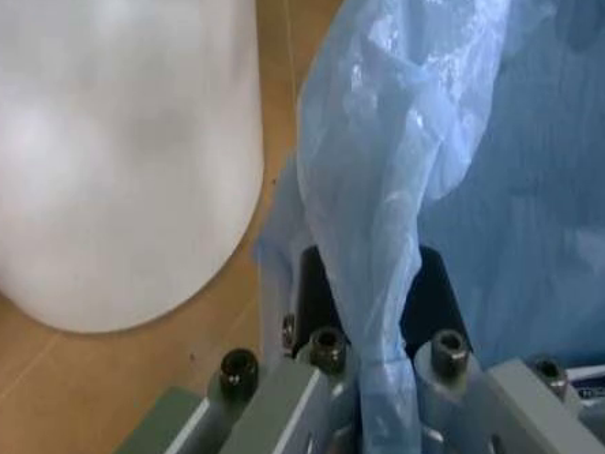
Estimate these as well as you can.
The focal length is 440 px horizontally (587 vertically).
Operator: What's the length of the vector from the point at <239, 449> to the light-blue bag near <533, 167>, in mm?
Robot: around 184 mm
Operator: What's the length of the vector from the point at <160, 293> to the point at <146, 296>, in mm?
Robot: around 13 mm
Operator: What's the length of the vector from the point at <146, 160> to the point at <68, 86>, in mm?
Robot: around 75 mm
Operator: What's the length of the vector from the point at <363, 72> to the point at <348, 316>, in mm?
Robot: around 43 mm
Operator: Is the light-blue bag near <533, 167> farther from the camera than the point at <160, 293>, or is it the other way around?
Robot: the point at <160, 293>
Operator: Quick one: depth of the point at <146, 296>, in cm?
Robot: around 44.2 cm
